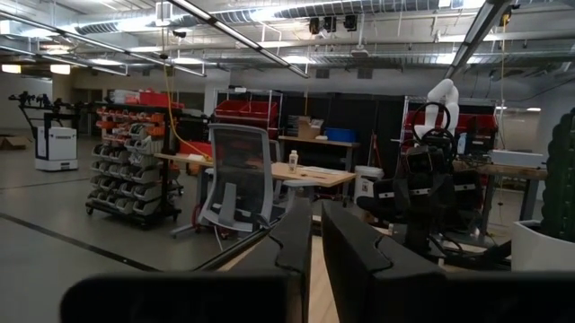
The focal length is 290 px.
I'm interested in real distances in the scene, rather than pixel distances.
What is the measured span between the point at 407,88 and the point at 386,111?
1161 millimetres

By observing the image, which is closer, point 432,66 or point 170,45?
point 432,66

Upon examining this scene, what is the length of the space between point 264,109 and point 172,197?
5.733 ft

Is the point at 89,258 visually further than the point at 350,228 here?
Yes

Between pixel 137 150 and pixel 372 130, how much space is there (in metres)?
2.669

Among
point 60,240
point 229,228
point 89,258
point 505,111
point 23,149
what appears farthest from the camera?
point 23,149

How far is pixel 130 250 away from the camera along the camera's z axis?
244.7 centimetres

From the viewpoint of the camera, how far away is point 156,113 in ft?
9.349

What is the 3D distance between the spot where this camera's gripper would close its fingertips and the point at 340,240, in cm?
3.0

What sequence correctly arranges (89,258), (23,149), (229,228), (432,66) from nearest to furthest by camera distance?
(229,228) → (89,258) → (432,66) → (23,149)

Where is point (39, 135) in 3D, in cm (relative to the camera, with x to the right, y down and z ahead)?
(-427.6, -48.2, 492.7)

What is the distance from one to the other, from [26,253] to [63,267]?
425mm

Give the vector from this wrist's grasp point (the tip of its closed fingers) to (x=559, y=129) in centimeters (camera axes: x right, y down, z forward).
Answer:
(48.0, -8.2, 41.3)

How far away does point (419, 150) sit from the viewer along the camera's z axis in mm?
577

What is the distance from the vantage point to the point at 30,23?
4.387m

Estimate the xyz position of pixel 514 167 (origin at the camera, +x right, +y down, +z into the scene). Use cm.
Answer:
(136.1, 2.0, 174.3)

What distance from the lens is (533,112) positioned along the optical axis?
370.7 centimetres

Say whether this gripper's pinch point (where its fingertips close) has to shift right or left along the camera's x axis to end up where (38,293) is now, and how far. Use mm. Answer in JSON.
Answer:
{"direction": "left", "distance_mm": 1537}

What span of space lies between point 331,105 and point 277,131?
81.1 cm

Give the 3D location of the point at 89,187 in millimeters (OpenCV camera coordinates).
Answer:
(-2950, 340, 4248)

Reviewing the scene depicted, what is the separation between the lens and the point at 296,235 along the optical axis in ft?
0.246

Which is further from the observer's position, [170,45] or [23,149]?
[23,149]

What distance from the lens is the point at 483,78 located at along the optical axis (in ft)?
13.169

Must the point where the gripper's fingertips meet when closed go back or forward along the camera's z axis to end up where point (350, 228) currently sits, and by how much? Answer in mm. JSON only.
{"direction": "back", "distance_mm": 29}

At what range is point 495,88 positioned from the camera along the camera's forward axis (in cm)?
395.3

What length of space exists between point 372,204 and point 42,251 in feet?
8.969

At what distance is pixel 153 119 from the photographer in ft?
9.349
